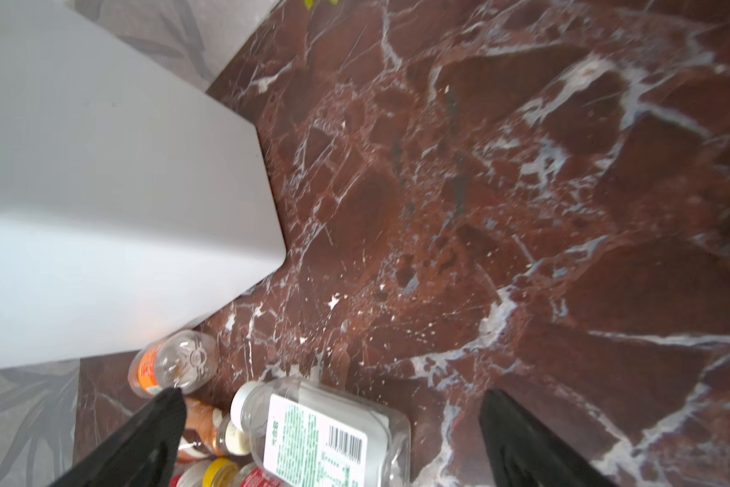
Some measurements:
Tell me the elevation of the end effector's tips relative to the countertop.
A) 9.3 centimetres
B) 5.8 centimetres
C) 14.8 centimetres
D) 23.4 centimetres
C) 14.8 centimetres

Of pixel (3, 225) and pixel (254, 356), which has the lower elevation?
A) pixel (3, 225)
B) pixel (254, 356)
B) pixel (254, 356)

